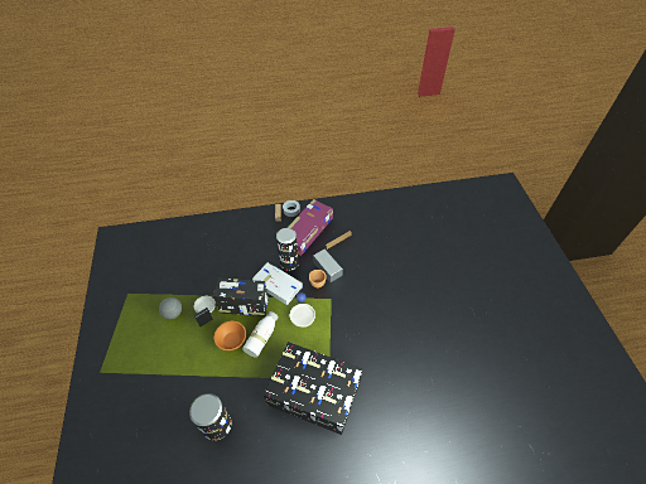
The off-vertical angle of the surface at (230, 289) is 90°.
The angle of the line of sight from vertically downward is 38°.
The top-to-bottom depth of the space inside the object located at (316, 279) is 34mm.
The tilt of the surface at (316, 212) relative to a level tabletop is 0°.
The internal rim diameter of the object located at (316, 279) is 41mm.
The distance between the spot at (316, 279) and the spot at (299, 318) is 129mm.
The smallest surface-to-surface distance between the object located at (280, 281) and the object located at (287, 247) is 18mm.
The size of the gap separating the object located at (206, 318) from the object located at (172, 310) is 51mm.
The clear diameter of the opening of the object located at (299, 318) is 63mm.
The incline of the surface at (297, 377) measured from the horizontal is 0°.
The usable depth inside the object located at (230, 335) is 25mm.
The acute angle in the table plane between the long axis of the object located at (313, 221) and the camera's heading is 34°.
